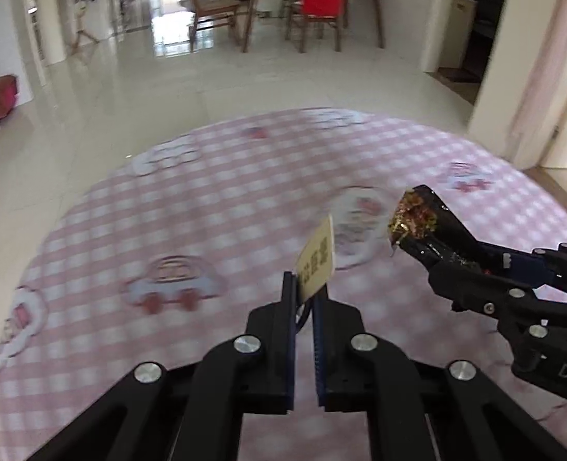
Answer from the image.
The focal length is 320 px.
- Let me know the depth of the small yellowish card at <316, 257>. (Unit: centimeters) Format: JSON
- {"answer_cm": 10.1}
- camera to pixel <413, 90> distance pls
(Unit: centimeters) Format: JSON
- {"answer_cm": 203.3}
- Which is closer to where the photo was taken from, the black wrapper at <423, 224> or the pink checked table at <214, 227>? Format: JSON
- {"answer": "black wrapper"}
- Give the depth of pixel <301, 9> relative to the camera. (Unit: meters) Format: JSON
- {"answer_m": 2.129}
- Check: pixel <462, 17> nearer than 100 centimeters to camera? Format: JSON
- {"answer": false}
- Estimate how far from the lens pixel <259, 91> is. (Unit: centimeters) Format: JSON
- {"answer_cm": 190.7}
